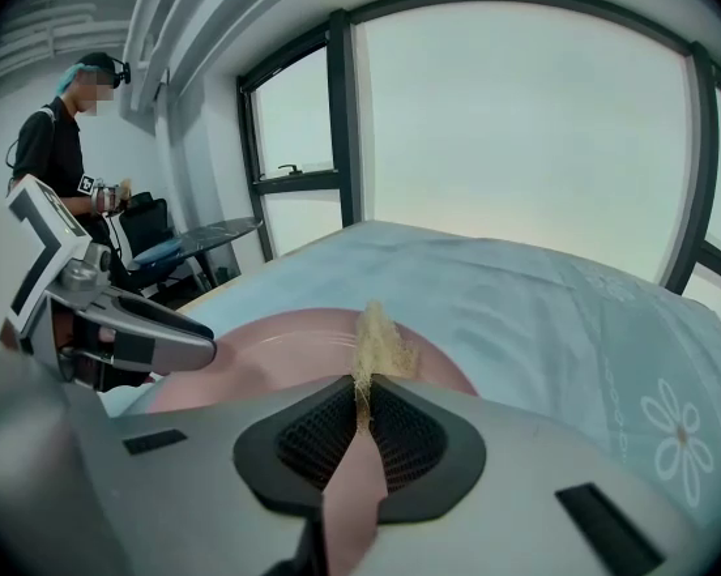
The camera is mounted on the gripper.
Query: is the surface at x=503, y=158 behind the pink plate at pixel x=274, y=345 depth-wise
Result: yep
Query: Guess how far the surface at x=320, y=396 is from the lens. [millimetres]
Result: I'd say 84 millimetres.
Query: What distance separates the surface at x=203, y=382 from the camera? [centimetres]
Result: Around 14.8 centimetres.
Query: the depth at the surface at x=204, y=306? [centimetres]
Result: It's roughly 27.8 centimetres from the lens.
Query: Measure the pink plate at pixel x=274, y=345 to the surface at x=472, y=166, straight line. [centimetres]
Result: I'd say 88.0 centimetres.
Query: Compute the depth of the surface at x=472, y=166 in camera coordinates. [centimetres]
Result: That's 63.8 centimetres.
